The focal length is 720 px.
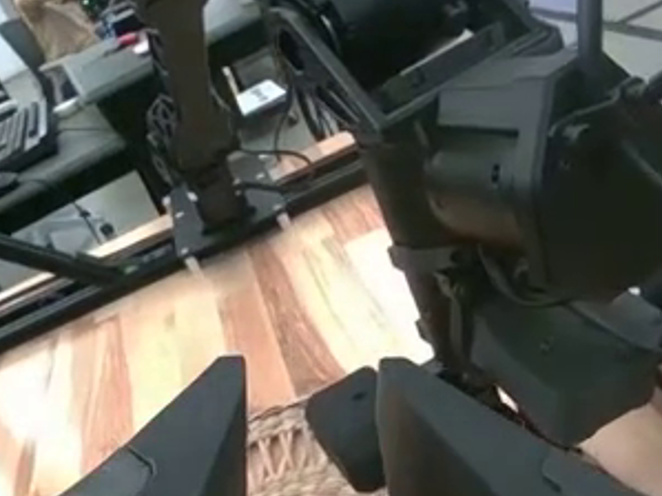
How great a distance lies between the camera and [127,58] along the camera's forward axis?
1199mm

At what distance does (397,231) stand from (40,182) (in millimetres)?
893

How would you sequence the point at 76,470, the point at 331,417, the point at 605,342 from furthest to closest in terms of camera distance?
the point at 76,470, the point at 331,417, the point at 605,342

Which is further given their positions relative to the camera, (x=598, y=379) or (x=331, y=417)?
(x=331, y=417)

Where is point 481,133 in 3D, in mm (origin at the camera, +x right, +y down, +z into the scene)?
(49, -38, 249)

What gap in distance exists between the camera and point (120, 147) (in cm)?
110.0

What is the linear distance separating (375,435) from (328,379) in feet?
0.664

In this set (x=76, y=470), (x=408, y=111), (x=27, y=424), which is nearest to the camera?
(x=408, y=111)

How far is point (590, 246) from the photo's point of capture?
23.6 cm

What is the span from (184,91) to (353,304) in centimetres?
23.6

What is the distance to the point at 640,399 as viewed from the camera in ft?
0.961

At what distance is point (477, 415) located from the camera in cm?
8.6

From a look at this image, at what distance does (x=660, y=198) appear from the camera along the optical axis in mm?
242

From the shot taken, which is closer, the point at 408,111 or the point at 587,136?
the point at 587,136

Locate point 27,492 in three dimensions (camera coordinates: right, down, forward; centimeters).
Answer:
(-23.7, 19.2, 53.6)

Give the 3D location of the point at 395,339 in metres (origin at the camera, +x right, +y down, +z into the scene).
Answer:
(0.045, 0.067, 0.534)

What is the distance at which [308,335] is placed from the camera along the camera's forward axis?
1.904 ft

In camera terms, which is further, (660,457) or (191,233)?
(191,233)

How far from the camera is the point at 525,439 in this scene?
3.13 inches

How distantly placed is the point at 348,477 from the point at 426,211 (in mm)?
122

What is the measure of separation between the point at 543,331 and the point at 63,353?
545 millimetres

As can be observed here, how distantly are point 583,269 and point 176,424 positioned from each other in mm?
185

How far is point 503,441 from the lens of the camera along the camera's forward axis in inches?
3.09
